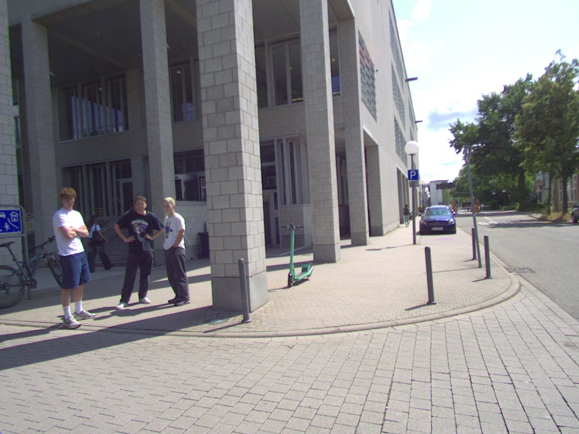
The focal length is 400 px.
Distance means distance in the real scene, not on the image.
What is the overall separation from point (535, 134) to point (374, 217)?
15675 mm

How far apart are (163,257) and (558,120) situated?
29328 mm

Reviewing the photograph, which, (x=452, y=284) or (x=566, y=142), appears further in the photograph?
(x=566, y=142)

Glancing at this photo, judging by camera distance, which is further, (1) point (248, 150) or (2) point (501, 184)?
(2) point (501, 184)

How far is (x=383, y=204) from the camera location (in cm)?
2183

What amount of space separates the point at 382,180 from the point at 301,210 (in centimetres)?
757

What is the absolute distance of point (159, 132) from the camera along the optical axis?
41.7 ft

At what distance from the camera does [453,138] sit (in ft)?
196

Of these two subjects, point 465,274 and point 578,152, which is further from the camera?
point 578,152

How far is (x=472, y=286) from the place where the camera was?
7.02m

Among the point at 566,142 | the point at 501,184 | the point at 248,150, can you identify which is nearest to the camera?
the point at 248,150

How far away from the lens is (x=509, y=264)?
9.81m

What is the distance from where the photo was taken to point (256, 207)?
20.0ft

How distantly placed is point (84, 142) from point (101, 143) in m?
1.20

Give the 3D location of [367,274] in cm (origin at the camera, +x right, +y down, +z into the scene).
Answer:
(170, 122, 863)

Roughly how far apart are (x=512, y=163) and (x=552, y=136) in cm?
3063

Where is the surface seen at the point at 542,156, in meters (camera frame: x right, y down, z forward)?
(18.21, -4.22, 28.69)

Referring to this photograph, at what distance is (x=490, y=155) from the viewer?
58.0m

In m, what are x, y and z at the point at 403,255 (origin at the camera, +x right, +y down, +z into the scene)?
(3.45, 1.13, 12.02)

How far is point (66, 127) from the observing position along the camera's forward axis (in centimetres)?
2180

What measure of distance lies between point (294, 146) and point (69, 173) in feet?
43.2

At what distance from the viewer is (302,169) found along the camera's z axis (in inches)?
685

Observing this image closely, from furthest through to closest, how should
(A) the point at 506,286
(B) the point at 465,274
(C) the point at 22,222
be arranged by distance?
(B) the point at 465,274
(C) the point at 22,222
(A) the point at 506,286
